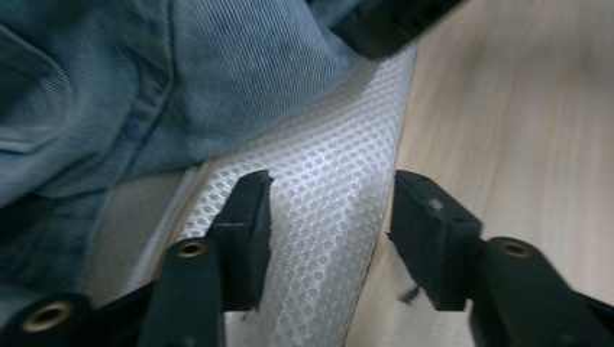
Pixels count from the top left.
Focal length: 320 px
In this image, is pixel [329, 279] over 240 millimetres away from the camera?

no

Where in the image can you see the denim?

[145, 80]

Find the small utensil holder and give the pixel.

I can't spot any small utensil holder.

